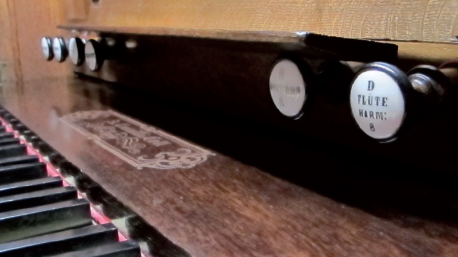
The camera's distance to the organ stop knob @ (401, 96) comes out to 36.7 cm.
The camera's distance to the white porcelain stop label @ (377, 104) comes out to 37.9 cm.
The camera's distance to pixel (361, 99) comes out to 38.6 cm.
